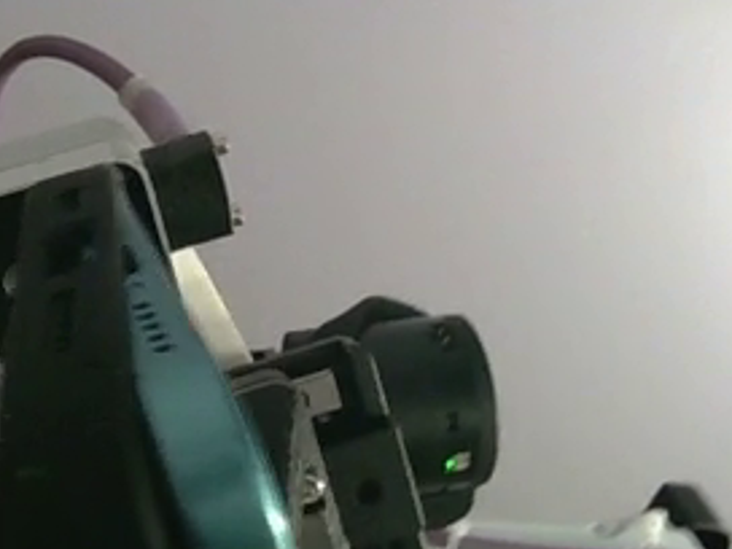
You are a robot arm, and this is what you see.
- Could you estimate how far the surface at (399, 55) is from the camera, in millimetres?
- Its depth is about 736 mm.
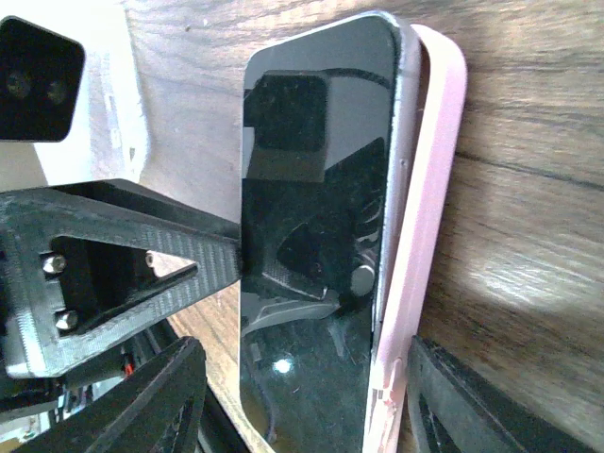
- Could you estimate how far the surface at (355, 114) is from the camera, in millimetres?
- Its depth is about 92 mm.
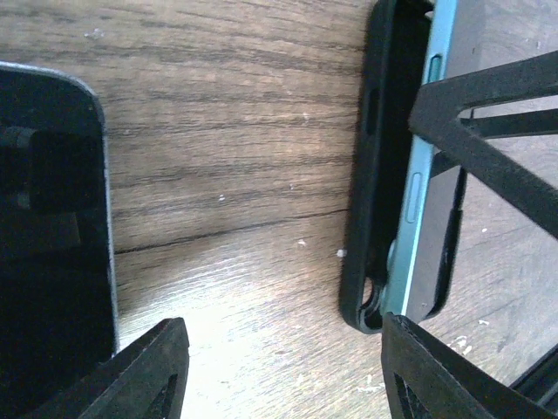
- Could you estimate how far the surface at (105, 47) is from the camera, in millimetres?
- Its depth is about 95 mm.
